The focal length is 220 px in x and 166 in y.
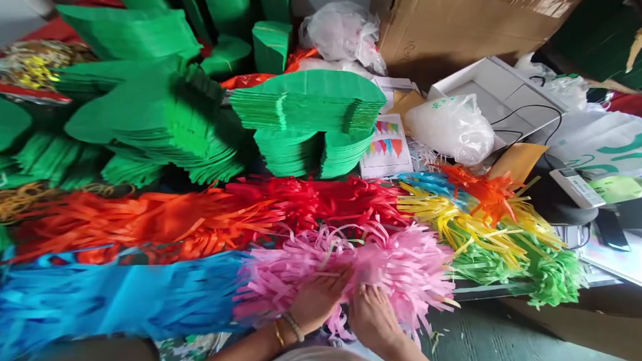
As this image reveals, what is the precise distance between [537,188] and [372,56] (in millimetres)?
715

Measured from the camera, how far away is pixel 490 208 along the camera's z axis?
0.511 m

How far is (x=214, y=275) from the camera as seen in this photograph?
47.1 centimetres

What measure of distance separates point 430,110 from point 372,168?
0.281 metres

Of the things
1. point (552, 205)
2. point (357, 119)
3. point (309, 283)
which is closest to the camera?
point (357, 119)

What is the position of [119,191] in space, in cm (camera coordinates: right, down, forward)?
(-42.5, 3.0, 57.3)

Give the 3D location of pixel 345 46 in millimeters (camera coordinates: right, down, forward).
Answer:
(73, -525, 632)

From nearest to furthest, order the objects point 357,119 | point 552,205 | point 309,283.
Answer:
point 357,119 → point 309,283 → point 552,205

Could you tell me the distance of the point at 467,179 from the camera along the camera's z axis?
1.728 ft

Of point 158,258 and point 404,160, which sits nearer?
point 158,258

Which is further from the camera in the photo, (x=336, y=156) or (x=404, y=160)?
(x=404, y=160)

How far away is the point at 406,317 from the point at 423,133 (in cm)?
58.3

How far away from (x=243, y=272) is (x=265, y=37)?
0.812m

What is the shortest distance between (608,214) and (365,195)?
868 millimetres

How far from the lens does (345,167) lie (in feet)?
1.751

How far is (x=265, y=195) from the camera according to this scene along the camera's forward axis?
20.76 inches

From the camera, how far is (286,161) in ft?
1.641

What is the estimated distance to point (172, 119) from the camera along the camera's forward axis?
37.6 centimetres

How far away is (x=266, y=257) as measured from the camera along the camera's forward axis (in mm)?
472

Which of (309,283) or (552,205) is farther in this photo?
(552,205)

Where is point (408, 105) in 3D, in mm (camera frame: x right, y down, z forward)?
(284, -325, 665)

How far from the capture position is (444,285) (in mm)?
450

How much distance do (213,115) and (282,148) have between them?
0.538ft
